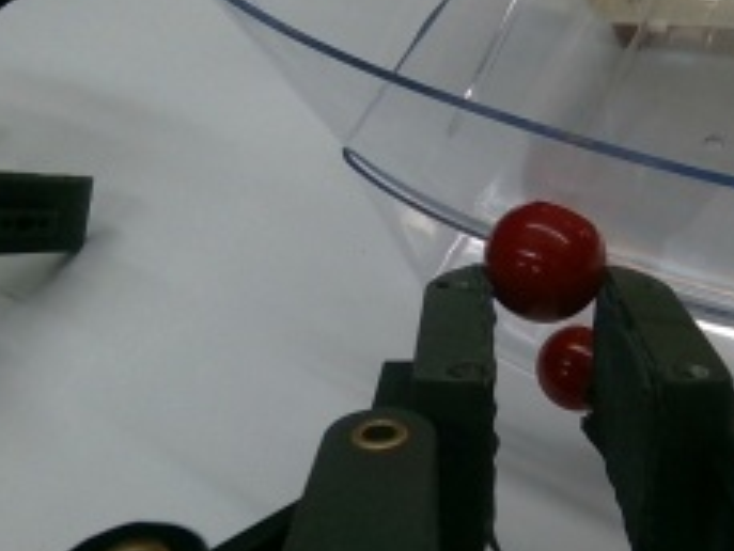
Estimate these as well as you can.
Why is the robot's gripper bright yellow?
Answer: It isn't yellow; it's dark, nearly black.
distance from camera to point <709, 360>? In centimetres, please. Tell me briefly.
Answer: Close to 7.3 centimetres.
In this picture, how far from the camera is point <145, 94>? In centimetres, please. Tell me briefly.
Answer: Somewhere near 30.2 centimetres.
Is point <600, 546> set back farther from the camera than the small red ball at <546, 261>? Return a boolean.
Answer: True
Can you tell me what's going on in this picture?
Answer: A dark gripper is holding a shiny red ball, with another red ball just below it, beside a clear plastic container on a pale surface.
